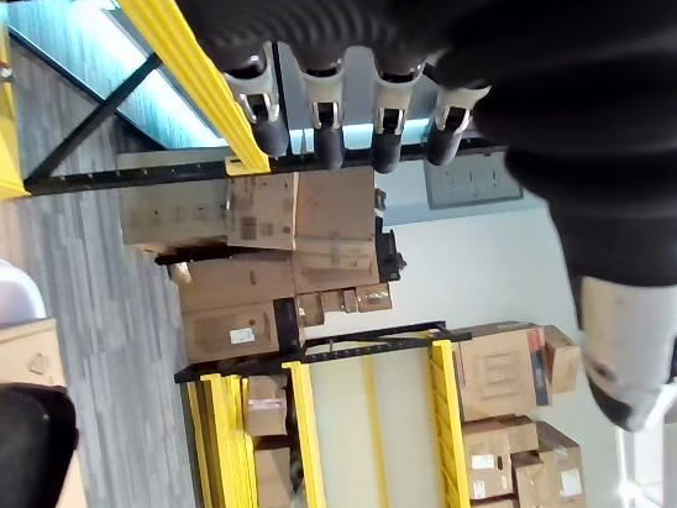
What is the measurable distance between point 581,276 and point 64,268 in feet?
3.674

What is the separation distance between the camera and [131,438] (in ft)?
3.701

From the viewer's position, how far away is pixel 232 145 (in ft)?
1.950

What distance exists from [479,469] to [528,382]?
1.458 feet

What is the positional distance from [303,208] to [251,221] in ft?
0.600

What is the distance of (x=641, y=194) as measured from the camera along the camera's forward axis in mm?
64

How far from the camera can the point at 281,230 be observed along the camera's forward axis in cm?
127.7

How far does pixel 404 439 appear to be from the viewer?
1.856m

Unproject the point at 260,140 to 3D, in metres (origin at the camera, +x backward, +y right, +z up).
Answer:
(-0.165, -0.033, 0.048)

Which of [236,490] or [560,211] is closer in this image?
[560,211]

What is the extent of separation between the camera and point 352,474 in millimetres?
1868

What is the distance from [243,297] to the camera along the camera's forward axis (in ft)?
5.122

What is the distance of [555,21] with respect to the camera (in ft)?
0.169

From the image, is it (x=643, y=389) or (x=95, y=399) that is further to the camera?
(x=95, y=399)

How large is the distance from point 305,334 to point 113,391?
882mm

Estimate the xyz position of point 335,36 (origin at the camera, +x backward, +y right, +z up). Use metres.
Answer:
(-0.078, -0.001, 0.043)

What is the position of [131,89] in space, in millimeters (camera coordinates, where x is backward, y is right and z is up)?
(-758, -388, 307)

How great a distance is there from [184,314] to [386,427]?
1.102 meters

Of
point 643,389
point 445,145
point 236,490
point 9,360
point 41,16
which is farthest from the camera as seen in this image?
point 236,490

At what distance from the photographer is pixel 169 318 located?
140.9 centimetres

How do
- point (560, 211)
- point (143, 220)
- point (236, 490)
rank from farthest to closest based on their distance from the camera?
point (236, 490)
point (143, 220)
point (560, 211)

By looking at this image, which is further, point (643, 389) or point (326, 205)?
point (326, 205)

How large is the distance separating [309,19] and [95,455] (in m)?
1.225
